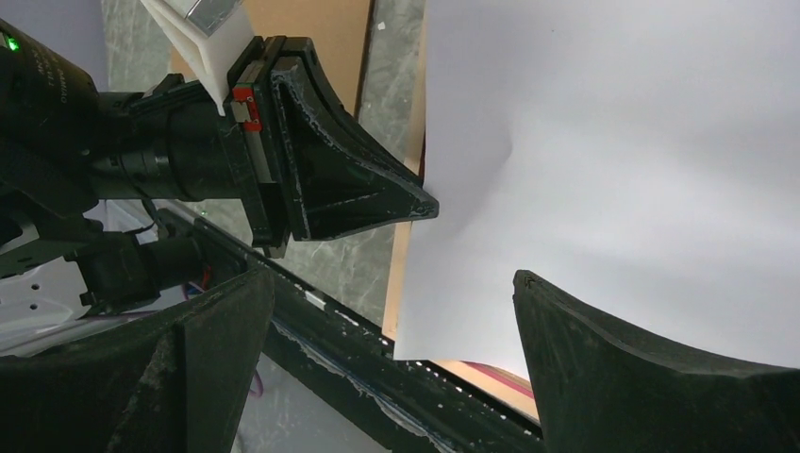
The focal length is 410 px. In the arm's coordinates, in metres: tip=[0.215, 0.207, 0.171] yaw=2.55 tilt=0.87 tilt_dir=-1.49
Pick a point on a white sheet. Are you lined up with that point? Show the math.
White sheet: pixel (612, 165)
Where the gripper would land if it went straight down: (542, 209)
Error right in the picture: about 0.040 m
Error up in the picture: about 0.030 m
Picture right, in the arm's axes = (cos(yaw), sin(yaw)) = (cos(2.55), sin(2.55)) = (-0.830, 0.558)
Picture up, in the arm's axes = (-sin(yaw), cos(yaw)) = (-0.558, -0.830)
Move = error right * picture right + error up * picture up = 0.040 * (-0.830, 0.558) + 0.030 * (-0.558, -0.830) = (-0.050, -0.003) m
New position = tip + move = (0.215, 0.207) + (-0.050, -0.003) = (0.165, 0.204) m
Length of the move = sqrt((-0.050)^2 + (-0.003)^2) = 0.050 m
Lined up (within 0.02 m)? 0.050 >= 0.02, so no
